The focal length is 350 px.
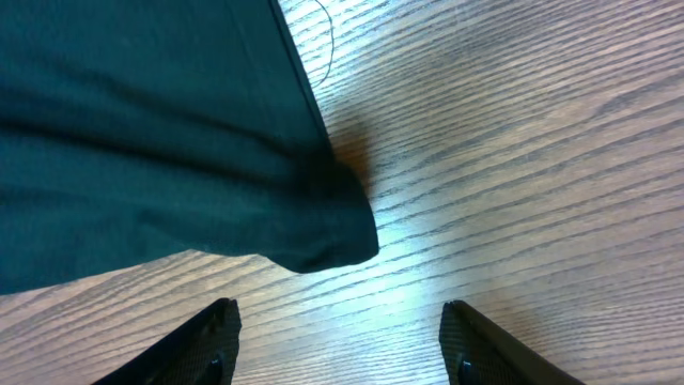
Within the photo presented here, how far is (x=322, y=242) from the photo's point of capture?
0.18 meters

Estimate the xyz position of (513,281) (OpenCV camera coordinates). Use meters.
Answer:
(0.096, 0.050, 0.189)

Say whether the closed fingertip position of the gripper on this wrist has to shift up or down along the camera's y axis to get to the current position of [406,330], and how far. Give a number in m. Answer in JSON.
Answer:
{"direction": "down", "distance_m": 0.051}

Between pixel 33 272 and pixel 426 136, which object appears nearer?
pixel 426 136

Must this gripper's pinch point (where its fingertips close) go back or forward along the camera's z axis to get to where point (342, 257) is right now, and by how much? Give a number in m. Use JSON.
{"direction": "forward", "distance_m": 0.095}

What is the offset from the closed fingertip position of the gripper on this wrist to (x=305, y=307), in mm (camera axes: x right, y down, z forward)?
(-20, 36, 117)

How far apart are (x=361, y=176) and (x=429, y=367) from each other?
13.6 cm

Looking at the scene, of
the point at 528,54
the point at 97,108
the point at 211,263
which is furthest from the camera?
the point at 211,263

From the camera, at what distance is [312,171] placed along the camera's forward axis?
0.17 m

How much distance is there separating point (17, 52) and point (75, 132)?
0.04m

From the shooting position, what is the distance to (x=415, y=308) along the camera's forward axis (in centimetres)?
20.3

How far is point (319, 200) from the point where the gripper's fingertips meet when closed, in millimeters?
86

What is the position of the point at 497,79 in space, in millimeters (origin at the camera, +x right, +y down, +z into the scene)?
(69, -48, 151)

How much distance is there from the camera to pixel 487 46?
146mm

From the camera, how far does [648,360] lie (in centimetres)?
20.1

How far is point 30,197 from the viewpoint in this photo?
186mm

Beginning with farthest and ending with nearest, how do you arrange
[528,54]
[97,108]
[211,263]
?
[211,263]
[97,108]
[528,54]

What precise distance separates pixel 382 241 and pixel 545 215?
0.08 metres

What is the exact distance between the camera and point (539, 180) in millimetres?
166

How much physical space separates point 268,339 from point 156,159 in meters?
0.13

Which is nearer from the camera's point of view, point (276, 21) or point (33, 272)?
point (276, 21)

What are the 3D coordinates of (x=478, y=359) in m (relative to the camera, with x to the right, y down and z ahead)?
(0.029, 0.035, 0.071)

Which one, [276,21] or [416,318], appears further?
[416,318]

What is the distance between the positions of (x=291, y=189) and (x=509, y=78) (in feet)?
0.37

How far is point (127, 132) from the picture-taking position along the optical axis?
0.561 ft

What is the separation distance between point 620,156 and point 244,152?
17.7 centimetres

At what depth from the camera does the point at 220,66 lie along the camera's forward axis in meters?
0.15
